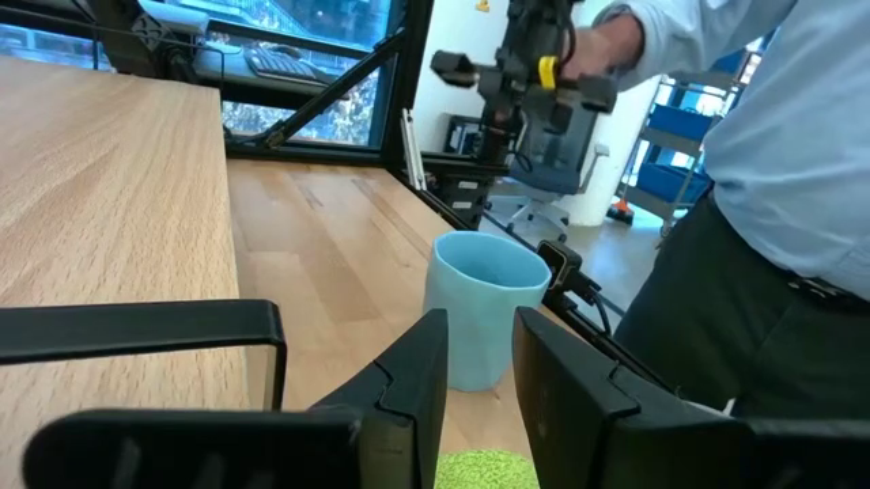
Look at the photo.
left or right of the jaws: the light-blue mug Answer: Right.
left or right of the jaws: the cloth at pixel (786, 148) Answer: Right.
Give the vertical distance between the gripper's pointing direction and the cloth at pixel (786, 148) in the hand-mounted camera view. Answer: Up 0.8 centimetres.
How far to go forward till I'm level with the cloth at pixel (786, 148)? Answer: About 29.1 centimetres.
